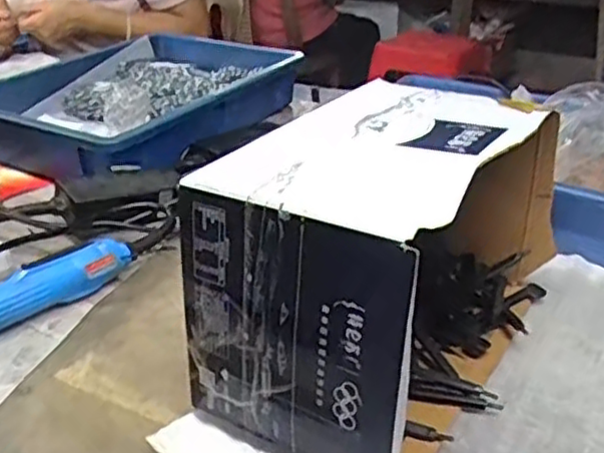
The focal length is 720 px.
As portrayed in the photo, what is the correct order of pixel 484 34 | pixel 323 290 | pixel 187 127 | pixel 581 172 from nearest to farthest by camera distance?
pixel 323 290, pixel 581 172, pixel 187 127, pixel 484 34

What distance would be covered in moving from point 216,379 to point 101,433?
0.088 m

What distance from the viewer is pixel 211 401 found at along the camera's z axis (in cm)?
46.4

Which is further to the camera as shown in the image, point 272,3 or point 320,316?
point 272,3

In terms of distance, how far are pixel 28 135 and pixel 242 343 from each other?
501 millimetres

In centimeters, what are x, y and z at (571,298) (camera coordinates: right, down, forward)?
(22.7, 6.1, 61.3)

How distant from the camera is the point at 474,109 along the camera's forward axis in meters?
0.549

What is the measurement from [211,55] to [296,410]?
83.7 centimetres

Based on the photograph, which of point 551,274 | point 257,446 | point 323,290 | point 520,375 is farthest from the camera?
point 551,274

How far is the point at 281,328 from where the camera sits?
40.8cm

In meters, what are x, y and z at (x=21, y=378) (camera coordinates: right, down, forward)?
(-0.206, 0.111, 0.518)

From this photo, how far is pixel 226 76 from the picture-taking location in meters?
1.018

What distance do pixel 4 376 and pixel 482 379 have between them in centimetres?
34.9

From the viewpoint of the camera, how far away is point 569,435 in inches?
18.55

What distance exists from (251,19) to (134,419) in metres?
2.085

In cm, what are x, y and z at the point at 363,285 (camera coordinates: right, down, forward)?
(3.1, 3.0, 36.9)

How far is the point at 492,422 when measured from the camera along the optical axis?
0.484 m

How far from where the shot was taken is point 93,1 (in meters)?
1.279

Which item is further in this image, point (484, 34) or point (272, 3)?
point (484, 34)

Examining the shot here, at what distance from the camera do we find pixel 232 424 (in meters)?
0.463

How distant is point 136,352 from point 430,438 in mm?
228

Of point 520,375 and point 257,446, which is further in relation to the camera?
point 520,375

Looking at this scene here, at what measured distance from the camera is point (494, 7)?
2.579 metres
